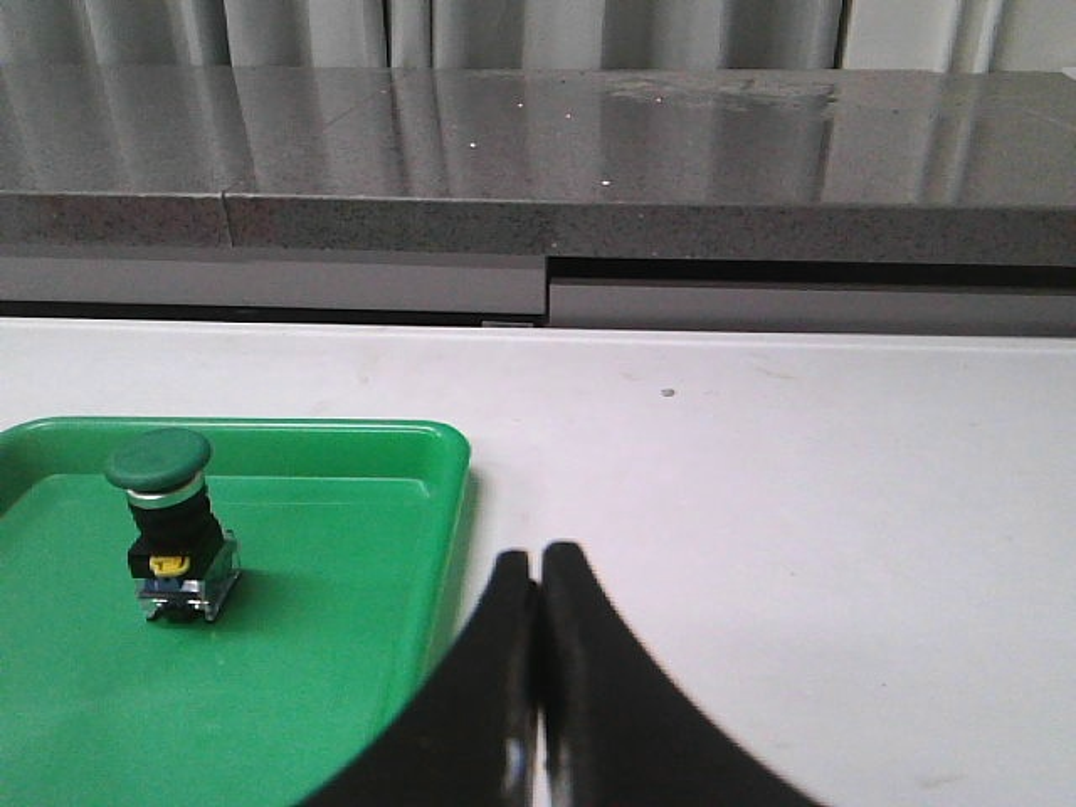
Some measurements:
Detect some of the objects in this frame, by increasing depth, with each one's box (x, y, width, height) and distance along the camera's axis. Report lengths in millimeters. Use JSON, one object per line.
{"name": "small black green object", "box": [104, 427, 108, 66], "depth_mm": 327}
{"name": "green tray", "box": [0, 419, 469, 388], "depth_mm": 363}

